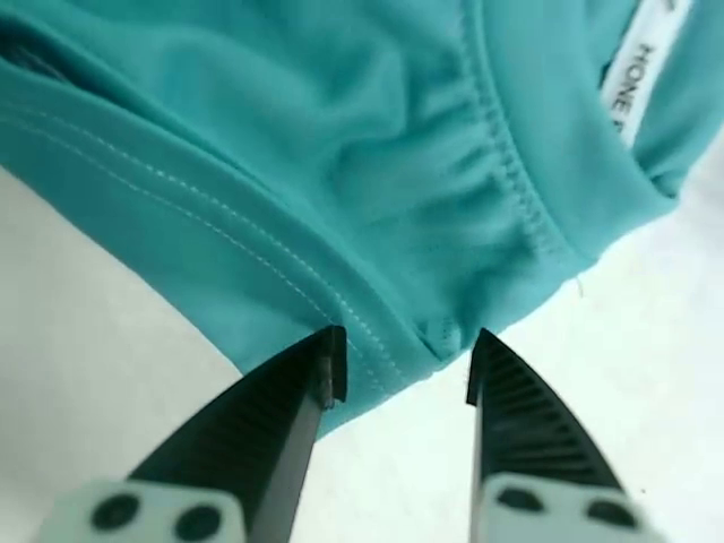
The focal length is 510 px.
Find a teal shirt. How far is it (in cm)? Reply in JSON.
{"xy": [283, 136], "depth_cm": 11.7}
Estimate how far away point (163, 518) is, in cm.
7.0
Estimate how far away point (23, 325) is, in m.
0.140
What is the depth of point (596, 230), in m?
0.116
